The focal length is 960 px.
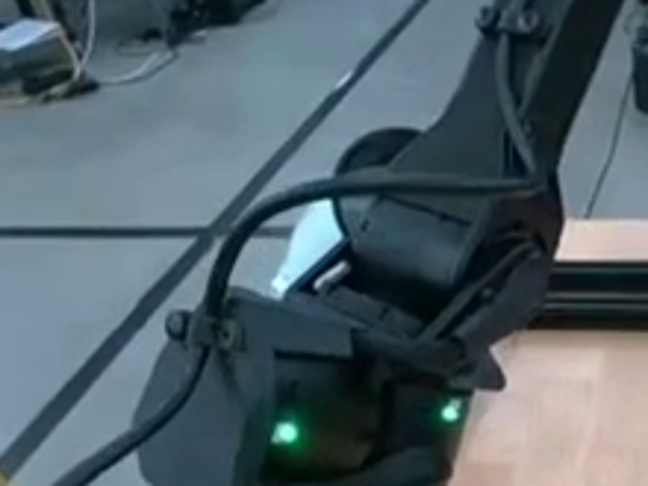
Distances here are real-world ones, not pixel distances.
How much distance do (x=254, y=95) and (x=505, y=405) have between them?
3.60m

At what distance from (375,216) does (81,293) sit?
258.9 centimetres

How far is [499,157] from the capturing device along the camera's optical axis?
14.72 inches

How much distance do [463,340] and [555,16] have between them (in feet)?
0.44

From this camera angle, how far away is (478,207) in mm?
364

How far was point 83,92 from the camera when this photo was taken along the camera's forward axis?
4.55 metres

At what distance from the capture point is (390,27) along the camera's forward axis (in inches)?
186.36

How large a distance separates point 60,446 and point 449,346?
2.03m

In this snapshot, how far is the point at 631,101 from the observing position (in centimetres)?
336.1

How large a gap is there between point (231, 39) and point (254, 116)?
1180 mm

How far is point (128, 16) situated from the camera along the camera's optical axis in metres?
5.42

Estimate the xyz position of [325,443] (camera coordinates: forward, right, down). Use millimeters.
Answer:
(336, 1, 70)

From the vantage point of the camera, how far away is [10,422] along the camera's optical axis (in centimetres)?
235.6

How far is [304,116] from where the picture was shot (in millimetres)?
3848

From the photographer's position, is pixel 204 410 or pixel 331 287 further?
pixel 331 287

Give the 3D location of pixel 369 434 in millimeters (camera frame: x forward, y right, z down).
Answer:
(354, 17, 71)

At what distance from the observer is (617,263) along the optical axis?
2.466 ft

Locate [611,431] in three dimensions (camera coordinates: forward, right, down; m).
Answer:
(0.601, 0.188, 0.123)

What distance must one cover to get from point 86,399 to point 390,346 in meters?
2.13
